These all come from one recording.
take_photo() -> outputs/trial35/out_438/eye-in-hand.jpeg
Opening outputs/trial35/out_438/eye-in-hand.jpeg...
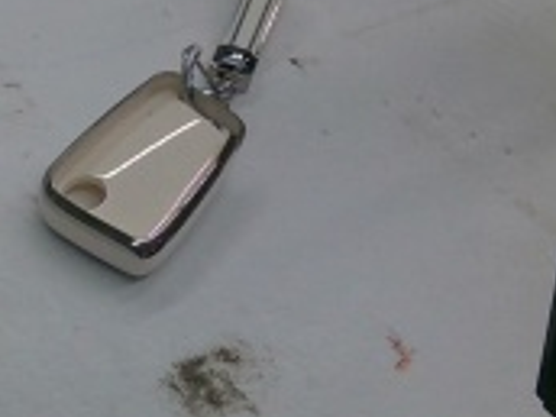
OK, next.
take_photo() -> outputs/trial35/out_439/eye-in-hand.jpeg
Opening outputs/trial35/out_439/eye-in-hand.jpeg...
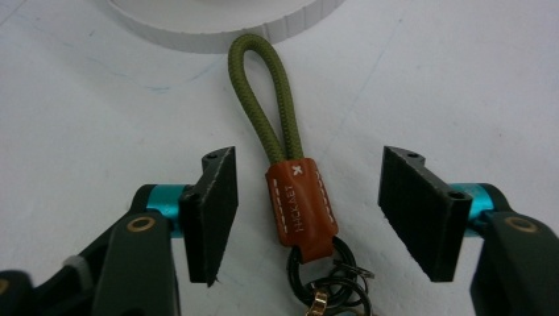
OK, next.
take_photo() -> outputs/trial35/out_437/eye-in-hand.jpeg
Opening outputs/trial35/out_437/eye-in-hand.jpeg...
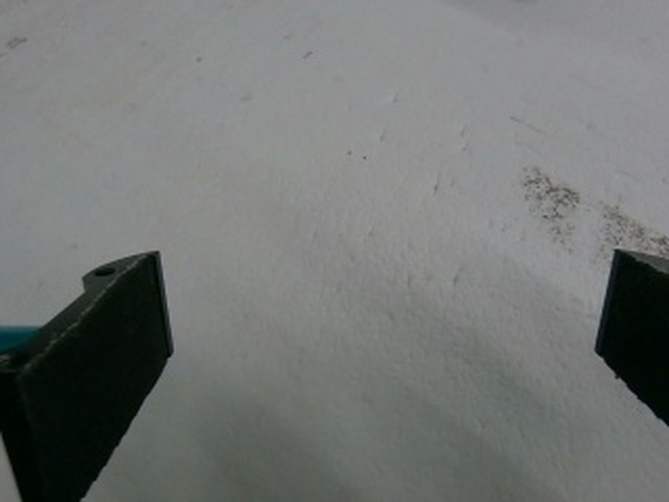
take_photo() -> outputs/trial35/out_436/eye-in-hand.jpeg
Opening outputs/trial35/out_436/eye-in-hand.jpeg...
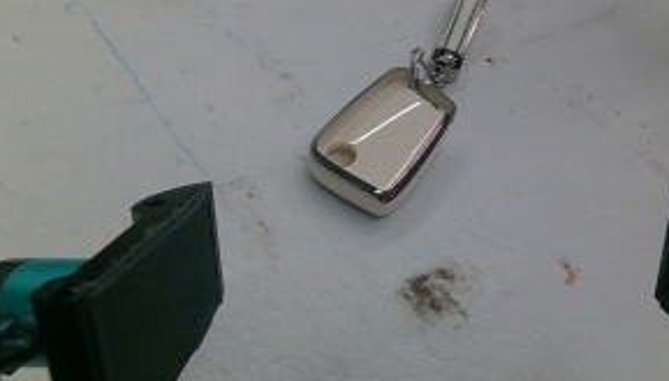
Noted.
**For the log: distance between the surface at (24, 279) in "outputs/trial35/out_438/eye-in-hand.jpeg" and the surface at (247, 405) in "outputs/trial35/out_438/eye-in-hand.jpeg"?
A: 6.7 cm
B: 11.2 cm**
A

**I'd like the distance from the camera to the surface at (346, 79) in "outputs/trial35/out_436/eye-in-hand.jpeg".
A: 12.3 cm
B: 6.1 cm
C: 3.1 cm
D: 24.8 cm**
D

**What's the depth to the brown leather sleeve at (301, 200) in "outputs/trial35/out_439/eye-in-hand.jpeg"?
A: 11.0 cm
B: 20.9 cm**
A

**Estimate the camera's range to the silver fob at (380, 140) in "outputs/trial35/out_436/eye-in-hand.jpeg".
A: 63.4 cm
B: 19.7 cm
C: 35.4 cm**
B

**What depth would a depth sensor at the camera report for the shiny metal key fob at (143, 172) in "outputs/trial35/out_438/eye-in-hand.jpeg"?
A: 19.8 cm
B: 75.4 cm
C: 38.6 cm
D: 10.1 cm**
A

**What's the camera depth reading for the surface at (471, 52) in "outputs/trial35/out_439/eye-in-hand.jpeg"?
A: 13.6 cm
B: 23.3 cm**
A

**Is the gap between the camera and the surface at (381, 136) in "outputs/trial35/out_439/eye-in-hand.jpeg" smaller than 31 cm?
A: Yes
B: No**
A

